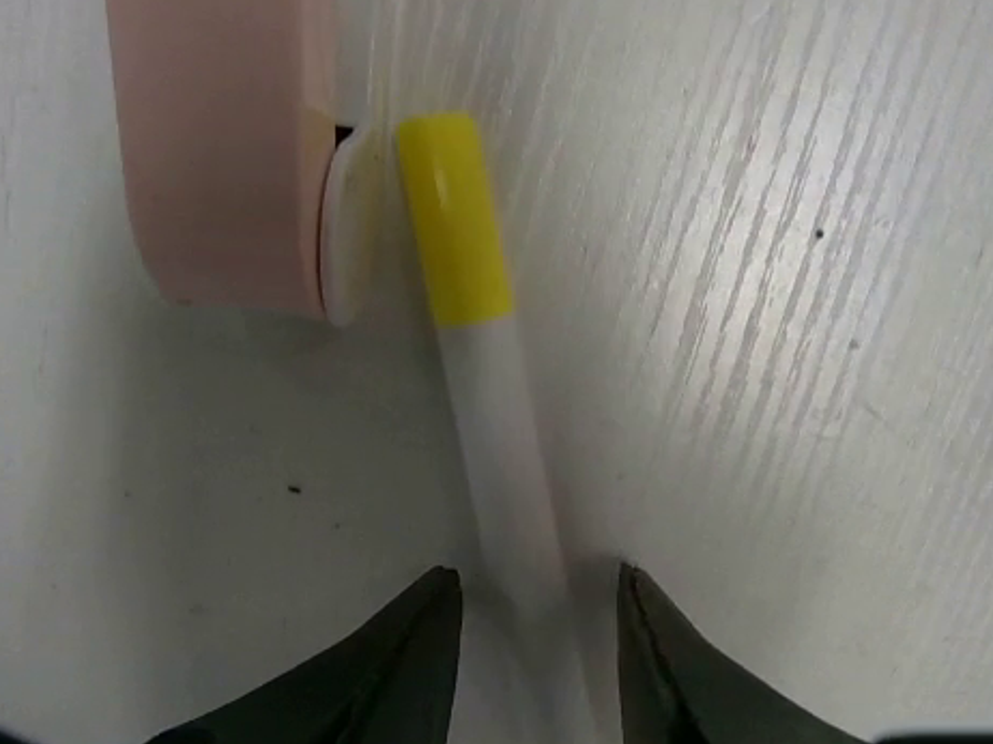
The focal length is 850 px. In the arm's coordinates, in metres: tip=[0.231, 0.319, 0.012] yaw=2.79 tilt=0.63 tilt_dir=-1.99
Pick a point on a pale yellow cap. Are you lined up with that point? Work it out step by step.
Pale yellow cap: at (439, 145)
Where the gripper would land if it went straight down: (536, 586)
Offset right in the image ≈ -0.015 m
Offset up in the image ≈ 0.072 m
Image right, in the arm's axes = (cos(yaw), sin(yaw)) = (cos(2.79), sin(2.79)) = (-0.939, 0.344)
Image up, in the arm's axes = (-sin(yaw), cos(yaw)) = (-0.344, -0.939)
Move = offset right × image right + offset up × image up = -0.015 × (-0.939, 0.344) + 0.072 × (-0.344, -0.939) = (-0.011, -0.073) m
Target = tip + move = (0.231, 0.319) + (-0.011, -0.073) = (0.220, 0.246) m
Distance to move = √((-0.011)² + (-0.073)²) = 0.074 m
Lined up (within 0.02 m)? 0.074 ≥ 0.02, so no
